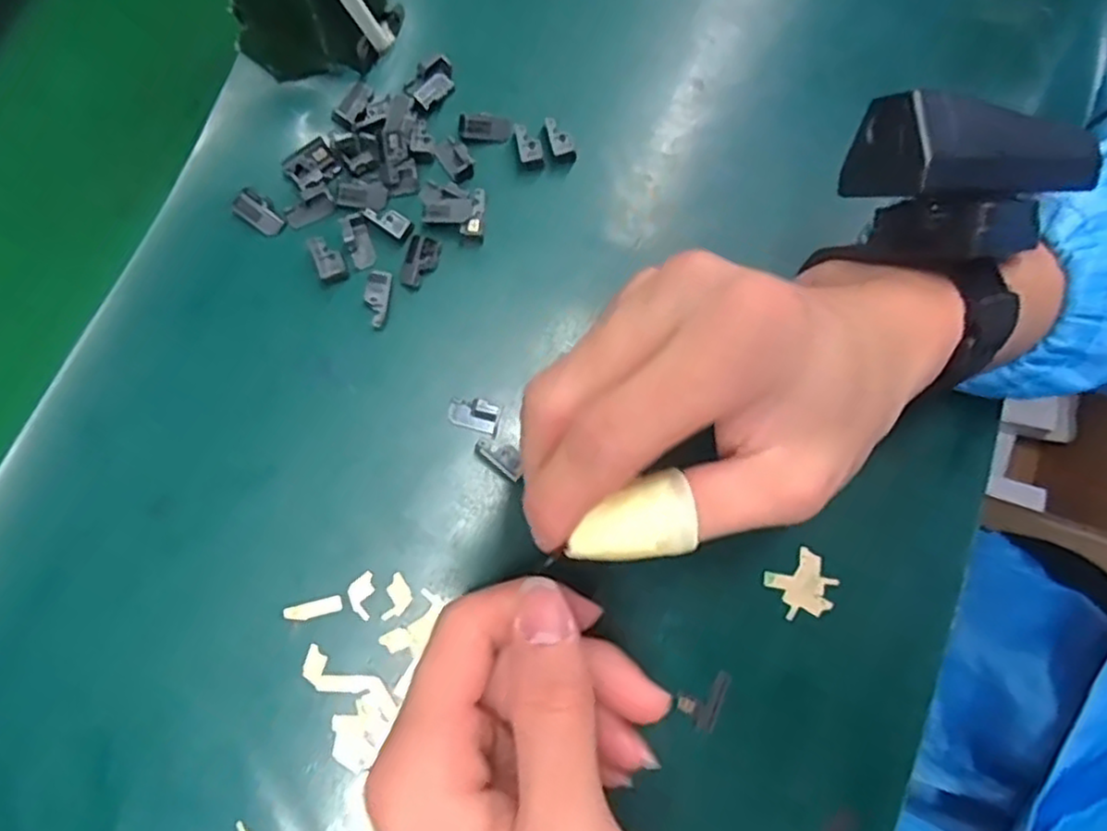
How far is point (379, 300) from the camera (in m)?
0.293
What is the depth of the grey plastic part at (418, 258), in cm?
29.9
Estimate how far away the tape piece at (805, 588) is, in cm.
26.6
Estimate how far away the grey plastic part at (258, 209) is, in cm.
30.3
